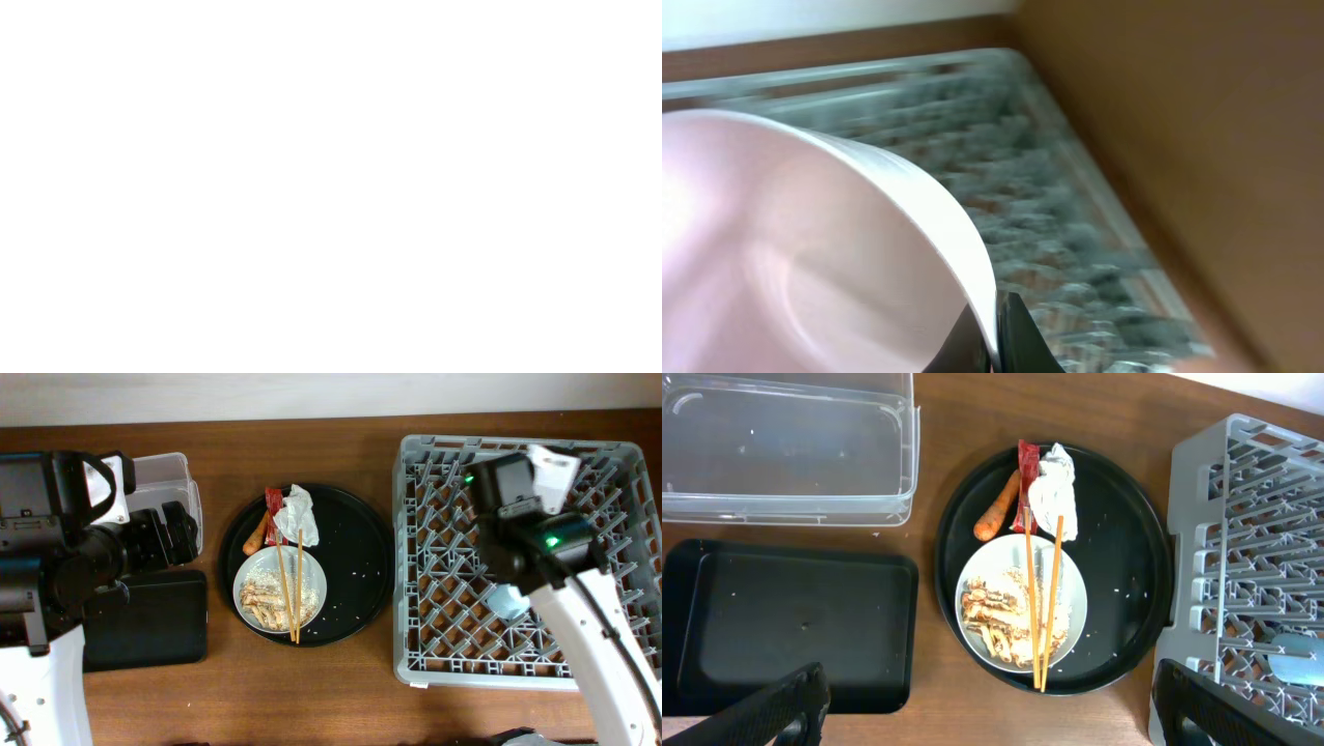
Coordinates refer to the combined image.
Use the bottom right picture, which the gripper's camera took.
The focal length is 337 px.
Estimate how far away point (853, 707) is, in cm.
41.1
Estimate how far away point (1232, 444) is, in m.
0.523
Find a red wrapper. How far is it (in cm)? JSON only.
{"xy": [1025, 476], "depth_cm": 47.5}
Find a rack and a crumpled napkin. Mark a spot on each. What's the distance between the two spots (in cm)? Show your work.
Rack: at (1241, 549), depth ≈ 55.8 cm
Crumpled napkin: at (1053, 493), depth ≈ 48.7 cm
Difference in the image plane ≈ 34.0 cm
Depth difference = 55.8 − 48.7 = 7.1 cm
Straight-line distance = √(difference in the image plane² + depth difference²) = √(34.0² + 7.1²) = 34.7 cm
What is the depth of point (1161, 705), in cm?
9.3
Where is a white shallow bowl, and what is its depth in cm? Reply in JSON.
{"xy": [1073, 576], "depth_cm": 48.3}
